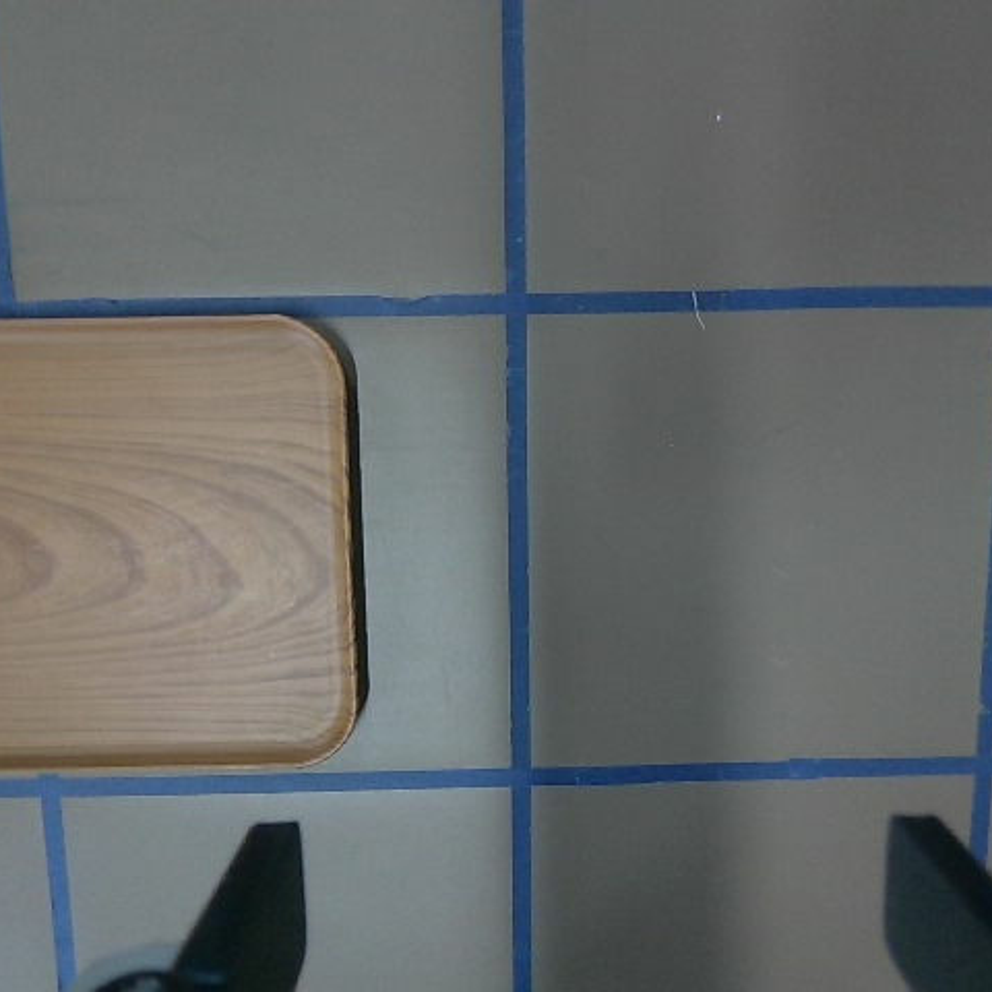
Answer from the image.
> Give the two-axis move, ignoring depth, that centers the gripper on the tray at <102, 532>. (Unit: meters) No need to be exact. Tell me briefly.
0.22 m to the left and 0.01 m up.
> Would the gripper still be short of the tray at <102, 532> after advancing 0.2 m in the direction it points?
Yes.
